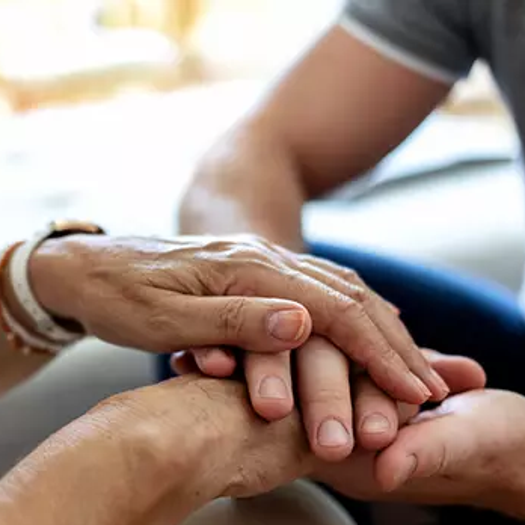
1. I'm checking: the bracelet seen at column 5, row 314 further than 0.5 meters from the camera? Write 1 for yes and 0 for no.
1
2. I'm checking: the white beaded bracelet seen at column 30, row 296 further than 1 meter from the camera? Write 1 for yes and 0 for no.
0
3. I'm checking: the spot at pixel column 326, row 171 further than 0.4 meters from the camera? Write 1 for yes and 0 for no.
1
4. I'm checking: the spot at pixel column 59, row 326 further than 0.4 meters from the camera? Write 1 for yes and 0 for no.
1
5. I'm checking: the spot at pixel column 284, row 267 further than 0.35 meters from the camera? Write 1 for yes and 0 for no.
1
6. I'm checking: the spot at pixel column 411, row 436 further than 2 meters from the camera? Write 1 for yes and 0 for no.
0
